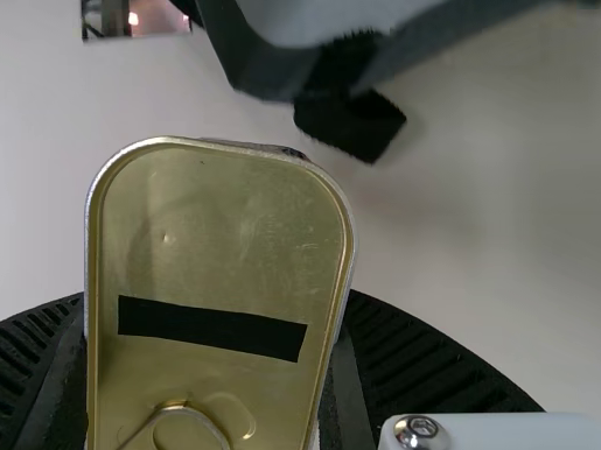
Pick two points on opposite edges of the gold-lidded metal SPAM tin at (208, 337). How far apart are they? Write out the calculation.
Actual size ~ 5.3 cm
Opposite edges: (85, 329), (334, 346)
Apparent size = sqrt((334 - 85)**2 + (346 - 329)**2) = 250 px
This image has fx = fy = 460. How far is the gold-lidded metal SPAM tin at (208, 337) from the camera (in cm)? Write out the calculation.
Depth = focal length * actual size / apparent size = 460 * 5.3 / 250 = 9.8 cm
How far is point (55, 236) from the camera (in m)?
0.235
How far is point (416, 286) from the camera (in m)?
0.225
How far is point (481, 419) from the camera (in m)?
0.066
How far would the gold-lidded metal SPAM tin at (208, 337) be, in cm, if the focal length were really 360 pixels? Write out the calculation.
Depth = focal length * actual size / apparent size = 360 * 5.3 / 250 = 7.6 cm
